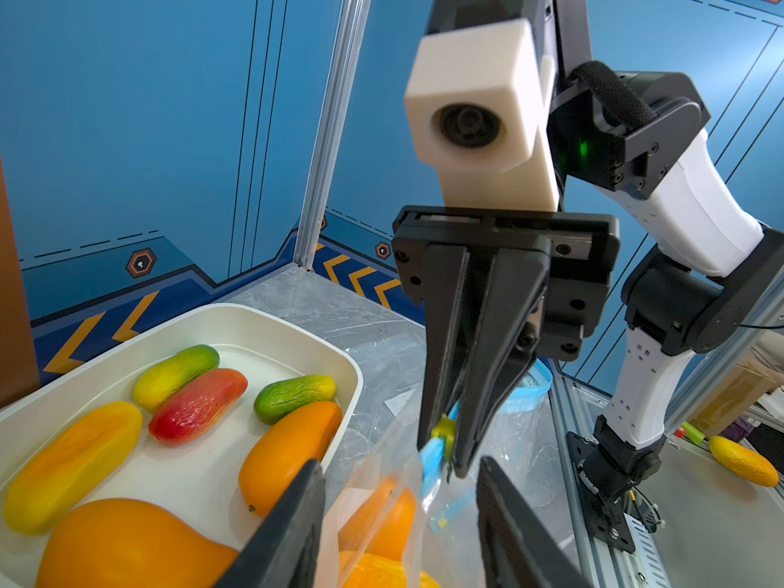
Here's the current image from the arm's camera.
<question>Is the glossy yellow mango @ (x=90, y=450) close enough for the gripper's fingertips, given they can travel 27 cm at most?</question>
<answer>No</answer>
<question>Can you tell if your hand is to the right of the white tray @ (x=184, y=478)?</question>
<answer>Yes</answer>
<question>Would 30 cm of travel straight ahead put the fingertips short of the white tray @ (x=184, y=478)?</question>
<answer>No</answer>
